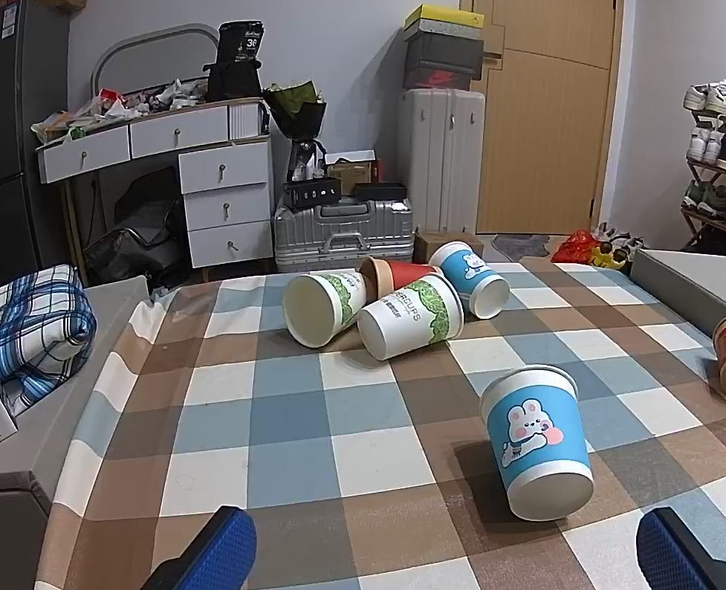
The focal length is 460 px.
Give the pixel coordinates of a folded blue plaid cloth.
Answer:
(23, 352)

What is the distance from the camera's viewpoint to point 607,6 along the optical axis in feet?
6.194

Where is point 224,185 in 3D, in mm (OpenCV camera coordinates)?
(-528, -424, 1646)

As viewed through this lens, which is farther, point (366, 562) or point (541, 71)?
point (541, 71)

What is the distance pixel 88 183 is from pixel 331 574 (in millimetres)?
2231

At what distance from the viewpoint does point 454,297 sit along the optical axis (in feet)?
1.383

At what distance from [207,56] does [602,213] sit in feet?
7.239

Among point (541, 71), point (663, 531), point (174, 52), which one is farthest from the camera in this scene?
point (541, 71)

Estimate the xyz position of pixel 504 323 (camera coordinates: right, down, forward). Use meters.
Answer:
(0.157, 0.030, 0.495)

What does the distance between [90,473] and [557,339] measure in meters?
0.462

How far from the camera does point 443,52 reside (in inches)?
64.65

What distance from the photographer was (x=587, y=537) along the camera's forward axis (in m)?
0.224

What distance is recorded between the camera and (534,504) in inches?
8.96

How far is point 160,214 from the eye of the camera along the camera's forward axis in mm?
1798

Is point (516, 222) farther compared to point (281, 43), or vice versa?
point (516, 222)

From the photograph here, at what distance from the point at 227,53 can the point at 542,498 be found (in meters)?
1.749

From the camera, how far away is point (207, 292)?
0.590 m

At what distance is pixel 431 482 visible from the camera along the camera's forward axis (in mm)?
281
